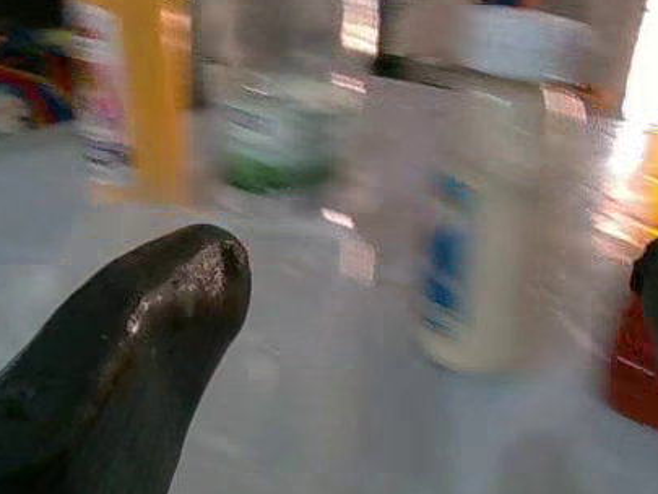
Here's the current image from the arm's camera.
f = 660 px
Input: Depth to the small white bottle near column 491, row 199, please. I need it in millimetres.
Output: 255 millimetres
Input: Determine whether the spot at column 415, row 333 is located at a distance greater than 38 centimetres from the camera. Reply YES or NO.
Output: NO
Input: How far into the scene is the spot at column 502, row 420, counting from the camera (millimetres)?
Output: 246 millimetres
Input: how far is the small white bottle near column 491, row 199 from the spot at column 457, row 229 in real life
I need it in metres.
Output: 0.022 metres
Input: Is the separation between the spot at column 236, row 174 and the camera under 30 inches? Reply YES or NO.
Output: YES
